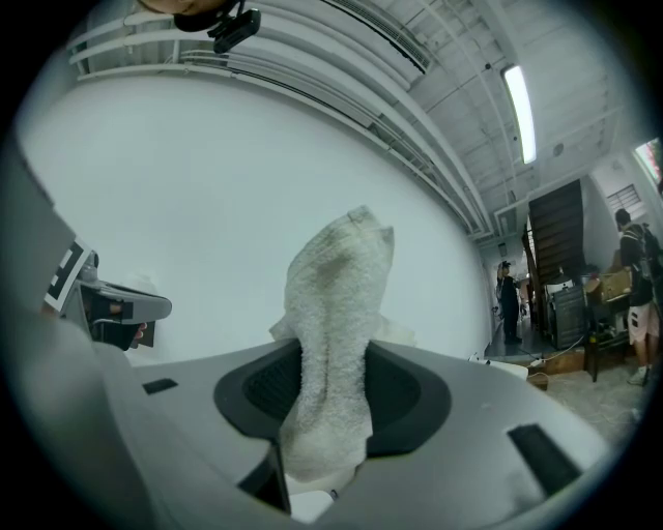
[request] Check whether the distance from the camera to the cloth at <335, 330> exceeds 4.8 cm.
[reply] yes
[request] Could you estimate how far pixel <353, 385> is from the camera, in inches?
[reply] 3.3 in
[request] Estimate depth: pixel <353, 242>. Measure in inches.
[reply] 4.0 in
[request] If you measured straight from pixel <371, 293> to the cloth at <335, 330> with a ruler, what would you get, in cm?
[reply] 3.3 cm
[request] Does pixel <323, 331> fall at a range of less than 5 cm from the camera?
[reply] no
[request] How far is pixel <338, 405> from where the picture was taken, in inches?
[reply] 3.1 in
